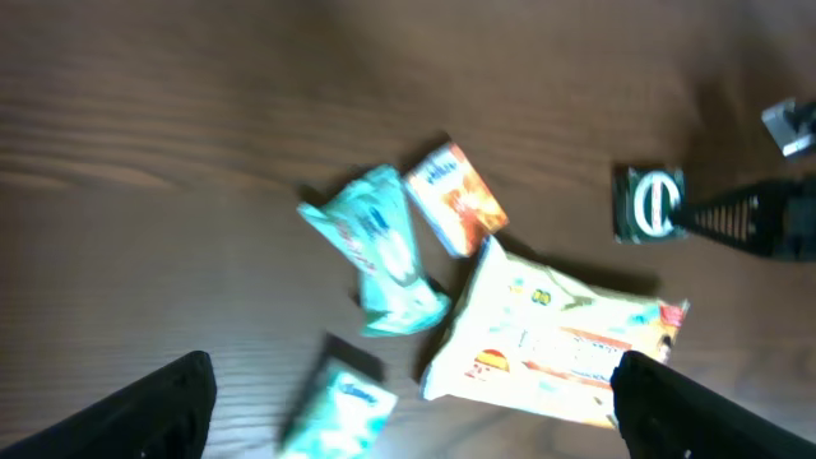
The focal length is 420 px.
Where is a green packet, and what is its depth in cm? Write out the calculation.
Pixel: (364, 221)
Endpoints: (345, 186), (414, 331)
Size in the image = √((414 - 345)² + (331 - 186)²) = 161 px
True size ≈ 11.5 cm
Depth = focal length · true size / size in the image = 420 · 11.5 / 161 = 30.0 cm
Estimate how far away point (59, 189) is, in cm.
26.5
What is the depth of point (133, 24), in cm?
28.0
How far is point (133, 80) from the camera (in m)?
0.28
